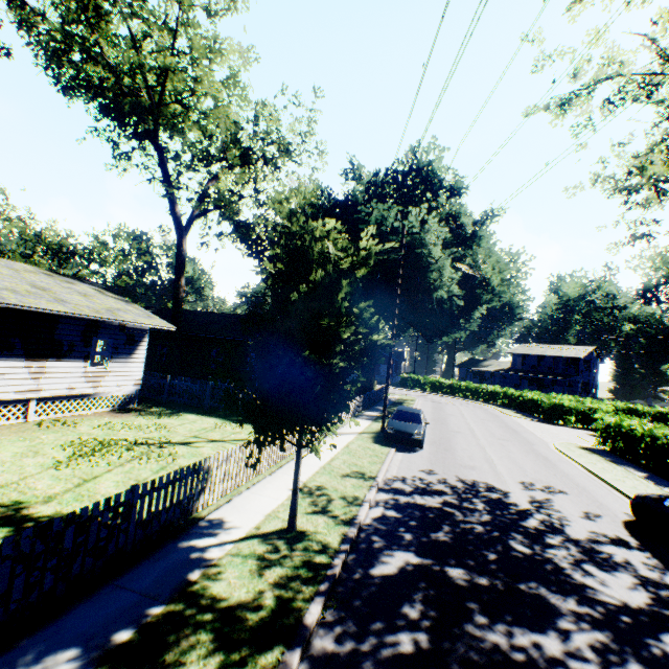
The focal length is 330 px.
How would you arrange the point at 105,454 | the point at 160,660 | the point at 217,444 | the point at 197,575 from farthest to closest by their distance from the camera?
the point at 217,444
the point at 105,454
the point at 197,575
the point at 160,660

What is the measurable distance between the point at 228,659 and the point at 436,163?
4022cm

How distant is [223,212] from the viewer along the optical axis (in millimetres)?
24906

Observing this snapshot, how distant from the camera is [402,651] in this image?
187 inches

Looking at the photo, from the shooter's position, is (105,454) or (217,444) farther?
(217,444)

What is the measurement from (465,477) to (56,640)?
12187mm

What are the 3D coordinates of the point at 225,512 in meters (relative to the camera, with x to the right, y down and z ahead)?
(-2.57, 4.19, 7.86)

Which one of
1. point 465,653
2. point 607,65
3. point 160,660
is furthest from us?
point 607,65

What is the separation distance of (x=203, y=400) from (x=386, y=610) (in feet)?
54.9

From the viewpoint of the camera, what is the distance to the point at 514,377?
5847 cm

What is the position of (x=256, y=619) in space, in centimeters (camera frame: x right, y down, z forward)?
(-114, 416, 489)

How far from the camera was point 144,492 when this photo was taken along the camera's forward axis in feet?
20.5

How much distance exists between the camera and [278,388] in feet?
20.8

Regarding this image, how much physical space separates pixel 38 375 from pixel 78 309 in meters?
3.02

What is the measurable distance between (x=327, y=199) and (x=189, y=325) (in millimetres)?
22886

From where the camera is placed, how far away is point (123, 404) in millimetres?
18344

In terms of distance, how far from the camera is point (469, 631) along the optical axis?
5.25 meters

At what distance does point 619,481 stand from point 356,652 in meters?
15.4

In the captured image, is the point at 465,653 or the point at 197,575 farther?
the point at 197,575

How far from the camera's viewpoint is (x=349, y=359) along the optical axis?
7.09 m

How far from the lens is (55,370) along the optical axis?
14.1m

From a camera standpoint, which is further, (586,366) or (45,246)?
(586,366)

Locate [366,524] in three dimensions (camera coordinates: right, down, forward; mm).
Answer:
(792, 4715, 8312)
